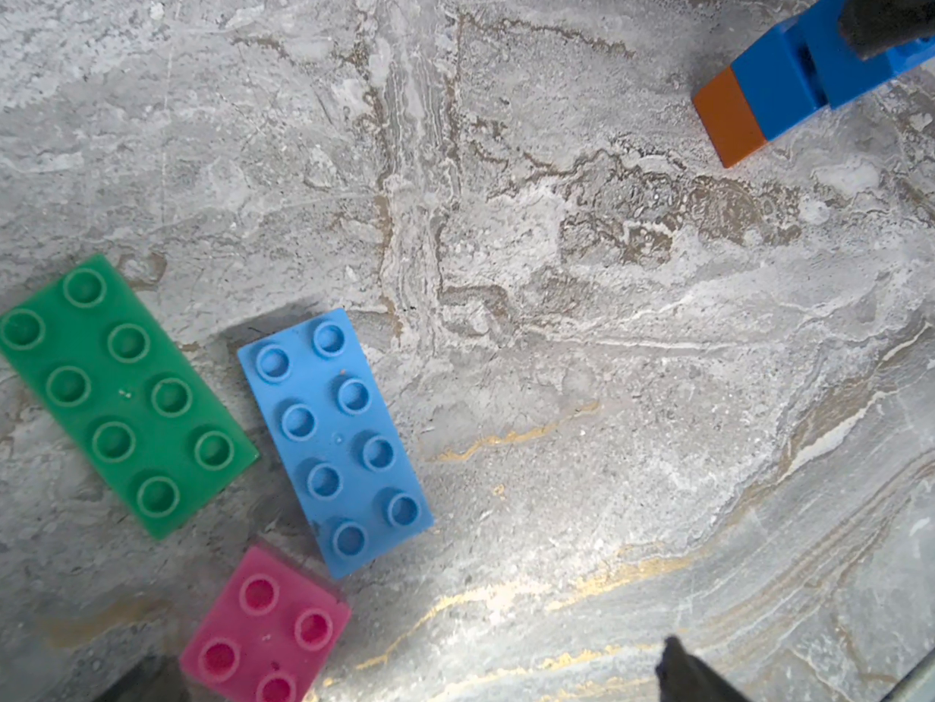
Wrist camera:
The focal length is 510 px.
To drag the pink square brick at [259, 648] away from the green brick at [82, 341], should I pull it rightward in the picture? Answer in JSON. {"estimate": "yes"}
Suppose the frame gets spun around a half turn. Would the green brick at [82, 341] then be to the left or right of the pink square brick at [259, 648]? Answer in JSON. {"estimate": "right"}
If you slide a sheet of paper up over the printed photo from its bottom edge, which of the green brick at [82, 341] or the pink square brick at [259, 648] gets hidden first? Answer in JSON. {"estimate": "the pink square brick"}
